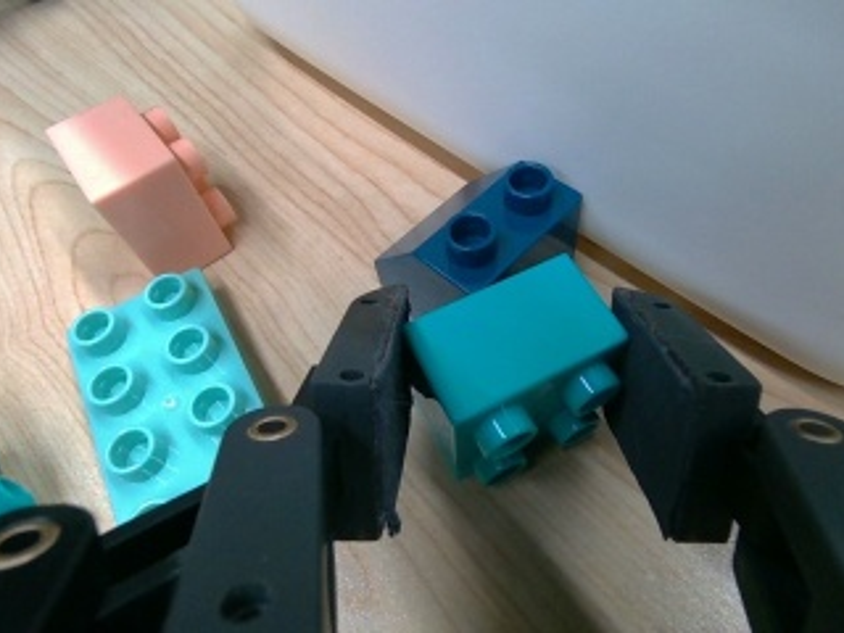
The width across the orange block works out to 2.4 centimetres.
The distance from the camera to the orange block is 12.1 centimetres.
Between the orange block at pixel (135, 164) and the teal brick at pixel (167, 386), the distance is 4.8 centimetres.
